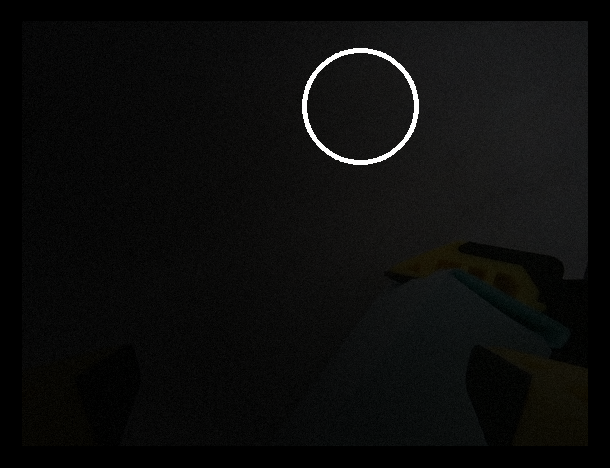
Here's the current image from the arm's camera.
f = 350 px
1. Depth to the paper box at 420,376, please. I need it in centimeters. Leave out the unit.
11.8
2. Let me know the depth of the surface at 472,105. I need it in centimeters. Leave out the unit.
27.6
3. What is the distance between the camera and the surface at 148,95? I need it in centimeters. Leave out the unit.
22.3
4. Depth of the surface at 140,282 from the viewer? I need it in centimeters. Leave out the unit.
20.4
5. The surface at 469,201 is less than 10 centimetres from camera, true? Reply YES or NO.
NO
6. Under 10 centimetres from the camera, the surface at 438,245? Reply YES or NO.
NO
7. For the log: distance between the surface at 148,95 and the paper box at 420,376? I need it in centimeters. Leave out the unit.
22.3
